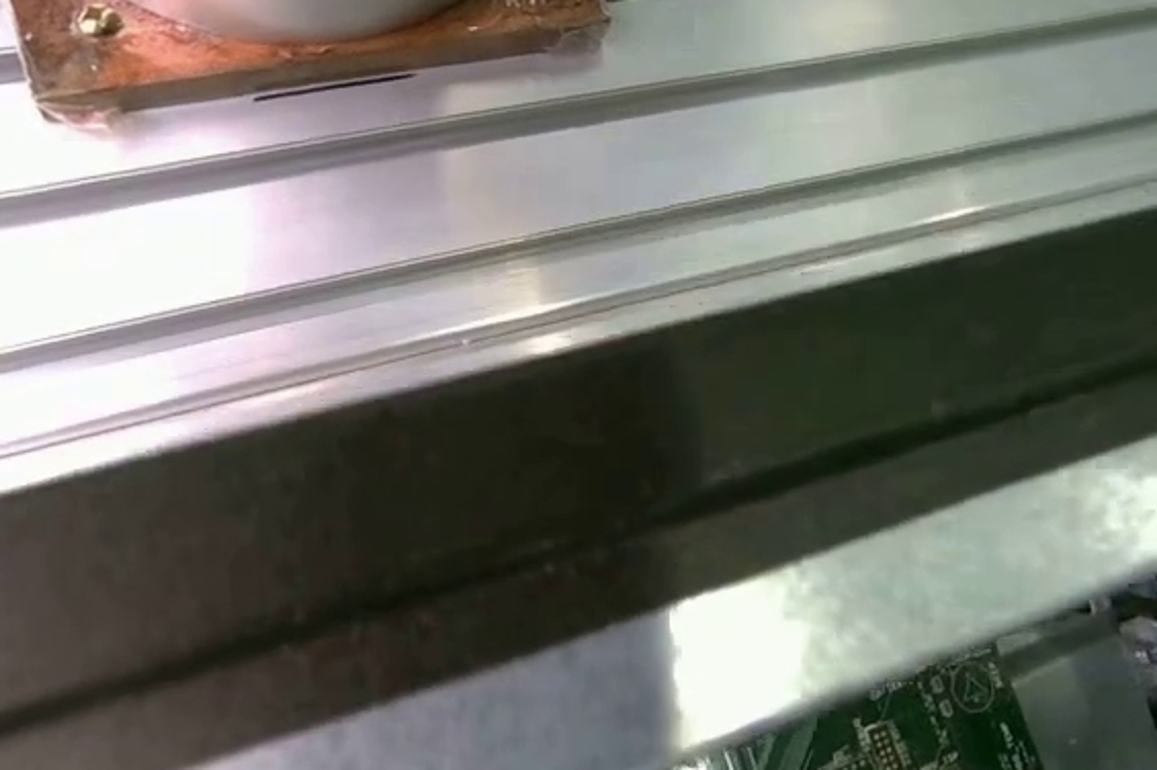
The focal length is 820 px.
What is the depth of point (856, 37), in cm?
26.0
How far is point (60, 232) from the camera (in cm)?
19.9
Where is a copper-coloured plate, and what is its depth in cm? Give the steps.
Position in the image: (144, 60)
Edges: (21, 50), (543, 50)
Size in pixels = 543 − 21 = 522 px
True size ≈ 13.7 cm
Distance from the camera = focal length × true size ÷ size in pixels = 820 × 13.7 ÷ 522 = 21.5 cm
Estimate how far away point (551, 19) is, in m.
0.229
